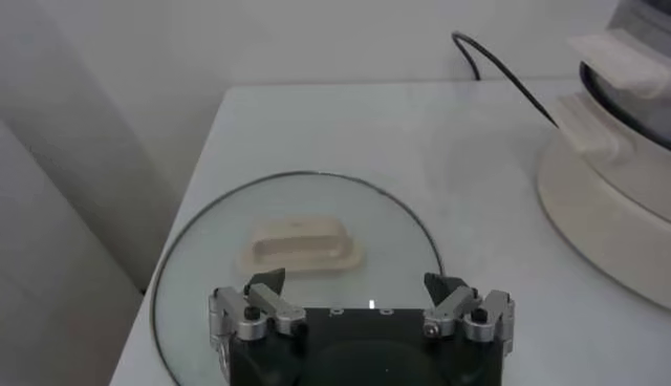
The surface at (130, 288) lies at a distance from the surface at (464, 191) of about 73.8 cm.
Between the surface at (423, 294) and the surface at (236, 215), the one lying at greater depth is the surface at (236, 215).
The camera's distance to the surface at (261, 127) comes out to 51.0 cm.
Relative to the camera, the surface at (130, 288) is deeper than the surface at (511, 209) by 37.1 cm.
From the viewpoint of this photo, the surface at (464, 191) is 41.3 cm away.
